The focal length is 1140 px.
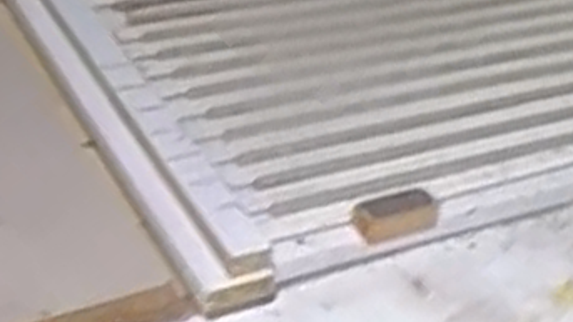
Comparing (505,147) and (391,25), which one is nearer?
(505,147)

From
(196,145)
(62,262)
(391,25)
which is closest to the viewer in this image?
(62,262)

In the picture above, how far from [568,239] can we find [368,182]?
5.62 inches

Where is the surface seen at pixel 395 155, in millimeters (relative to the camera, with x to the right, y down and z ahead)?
(77, -4, 814)

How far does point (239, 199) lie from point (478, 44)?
1.108 ft

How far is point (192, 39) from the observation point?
0.937 m

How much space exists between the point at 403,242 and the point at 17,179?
254mm

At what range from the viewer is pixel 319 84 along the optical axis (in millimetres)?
909

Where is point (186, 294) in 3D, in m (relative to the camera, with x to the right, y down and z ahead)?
(-0.061, 0.081, 0.700)

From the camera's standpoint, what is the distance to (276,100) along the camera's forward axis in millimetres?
875

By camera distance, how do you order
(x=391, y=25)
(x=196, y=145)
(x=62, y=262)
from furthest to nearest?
(x=391, y=25), (x=196, y=145), (x=62, y=262)

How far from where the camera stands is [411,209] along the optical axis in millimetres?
753

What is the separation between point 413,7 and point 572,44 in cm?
14.4

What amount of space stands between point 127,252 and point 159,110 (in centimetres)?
12.9

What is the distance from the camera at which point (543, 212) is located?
79.7cm

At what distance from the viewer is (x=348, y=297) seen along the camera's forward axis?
71.1 cm

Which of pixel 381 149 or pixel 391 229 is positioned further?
pixel 381 149

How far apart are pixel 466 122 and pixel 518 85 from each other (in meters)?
0.080

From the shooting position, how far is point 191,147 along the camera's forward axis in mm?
774

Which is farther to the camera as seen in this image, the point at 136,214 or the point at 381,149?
the point at 381,149

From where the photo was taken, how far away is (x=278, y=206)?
2.469 feet

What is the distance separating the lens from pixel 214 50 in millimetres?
921

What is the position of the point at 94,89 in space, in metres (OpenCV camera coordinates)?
(-0.140, -0.052, 0.835)
